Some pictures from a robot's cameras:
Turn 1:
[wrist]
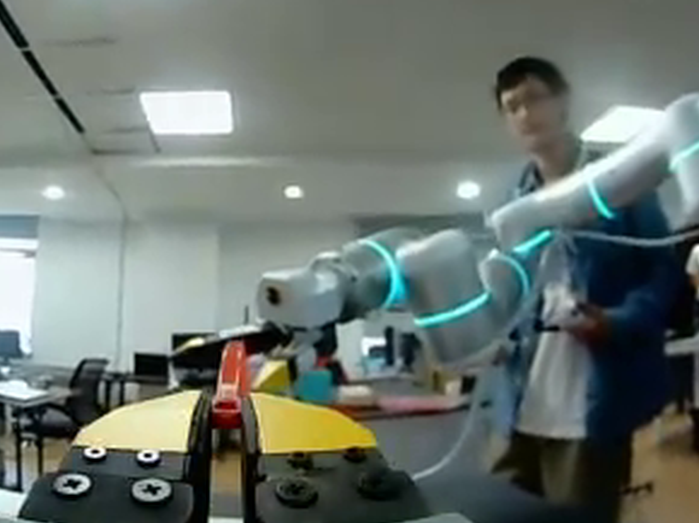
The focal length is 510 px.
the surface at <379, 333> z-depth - 5.52 m
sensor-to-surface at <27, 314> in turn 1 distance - 4.77 m
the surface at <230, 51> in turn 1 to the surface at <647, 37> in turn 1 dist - 2.75 m
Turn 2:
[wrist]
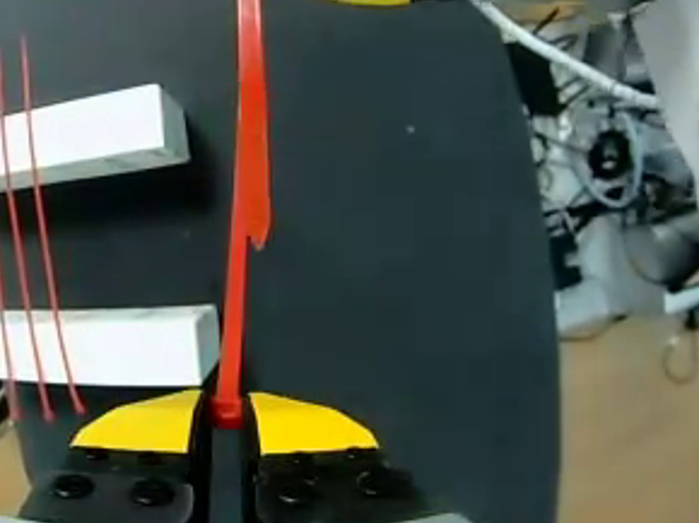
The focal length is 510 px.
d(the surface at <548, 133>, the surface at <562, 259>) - 0.32 m
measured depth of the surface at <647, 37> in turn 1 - 2.78 m
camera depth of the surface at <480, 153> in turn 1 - 4.58 m
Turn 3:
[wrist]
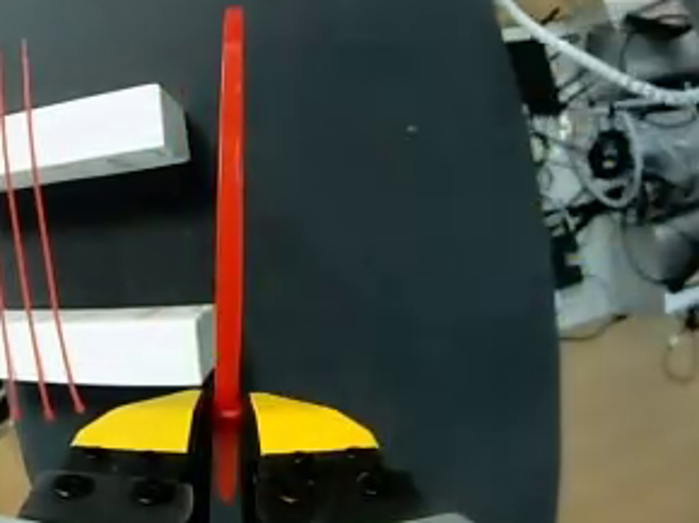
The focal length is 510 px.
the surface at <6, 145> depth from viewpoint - 0.42 m
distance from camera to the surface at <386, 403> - 0.58 m
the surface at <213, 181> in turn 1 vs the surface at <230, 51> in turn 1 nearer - The surface at <230, 51> in turn 1
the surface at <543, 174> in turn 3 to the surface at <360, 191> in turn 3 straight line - 0.89 m
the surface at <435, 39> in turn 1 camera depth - 2.74 m
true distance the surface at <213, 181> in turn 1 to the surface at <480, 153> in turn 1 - 2.50 m
